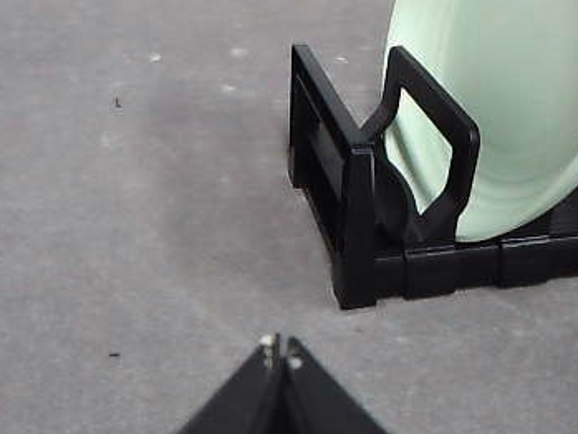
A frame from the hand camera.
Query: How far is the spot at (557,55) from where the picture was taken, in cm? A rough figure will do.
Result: 32 centimetres
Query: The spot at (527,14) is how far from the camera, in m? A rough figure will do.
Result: 0.35 metres
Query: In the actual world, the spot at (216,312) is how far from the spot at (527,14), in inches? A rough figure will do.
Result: 8 inches
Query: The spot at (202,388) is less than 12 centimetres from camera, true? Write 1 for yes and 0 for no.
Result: 0
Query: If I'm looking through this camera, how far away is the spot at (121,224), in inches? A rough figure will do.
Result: 15 inches
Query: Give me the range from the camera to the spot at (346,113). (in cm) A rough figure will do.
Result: 32 centimetres
